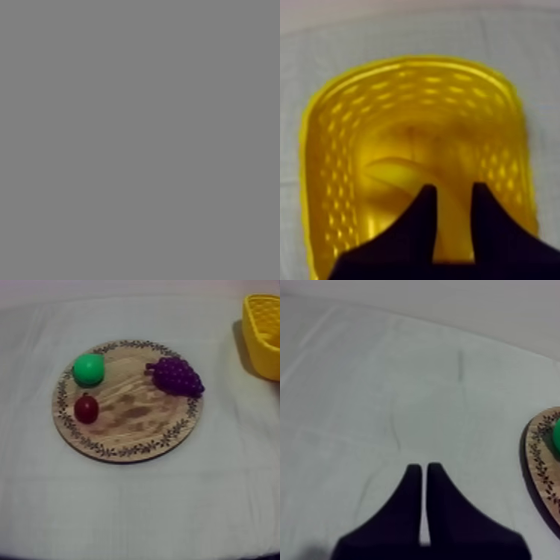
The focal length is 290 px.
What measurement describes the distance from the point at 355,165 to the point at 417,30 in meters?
0.184

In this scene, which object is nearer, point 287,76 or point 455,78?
point 455,78

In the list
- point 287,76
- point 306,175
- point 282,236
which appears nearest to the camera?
point 306,175

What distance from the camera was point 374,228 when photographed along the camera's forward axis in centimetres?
29.5

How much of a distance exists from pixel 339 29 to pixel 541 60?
270 millimetres

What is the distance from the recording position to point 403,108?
31.5cm

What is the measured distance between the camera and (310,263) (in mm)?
202

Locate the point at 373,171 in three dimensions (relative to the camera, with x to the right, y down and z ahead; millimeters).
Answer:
(-51, 34, 311)

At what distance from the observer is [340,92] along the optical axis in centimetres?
24.0

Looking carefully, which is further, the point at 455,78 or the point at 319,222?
the point at 455,78

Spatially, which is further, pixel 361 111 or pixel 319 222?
pixel 361 111

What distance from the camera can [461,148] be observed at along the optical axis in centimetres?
31.9

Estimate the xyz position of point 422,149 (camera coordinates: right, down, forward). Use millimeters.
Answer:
(3, 10, 323)

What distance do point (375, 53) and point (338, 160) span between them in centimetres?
14.7

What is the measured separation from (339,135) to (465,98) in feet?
0.424

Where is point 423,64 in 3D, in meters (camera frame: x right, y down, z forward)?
(0.002, -0.064, 0.240)

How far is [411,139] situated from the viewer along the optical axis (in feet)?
1.065

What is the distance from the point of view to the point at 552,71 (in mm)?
338

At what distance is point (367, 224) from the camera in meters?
0.295

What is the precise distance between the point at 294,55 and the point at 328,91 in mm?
174

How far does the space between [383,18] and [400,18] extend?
24 millimetres

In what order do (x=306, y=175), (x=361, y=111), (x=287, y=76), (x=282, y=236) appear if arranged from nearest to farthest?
(x=306, y=175) < (x=361, y=111) < (x=282, y=236) < (x=287, y=76)

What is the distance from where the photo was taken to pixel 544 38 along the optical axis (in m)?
0.348
